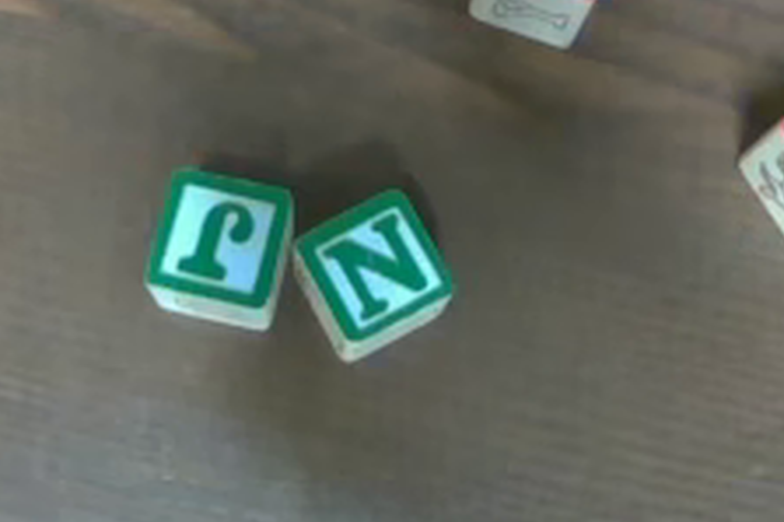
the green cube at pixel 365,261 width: 3.1 cm
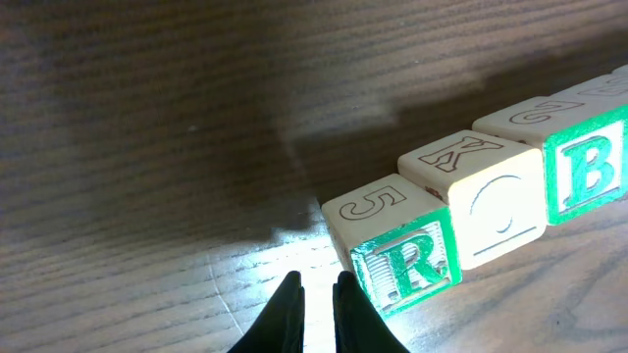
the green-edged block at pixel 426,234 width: 2.8 cm
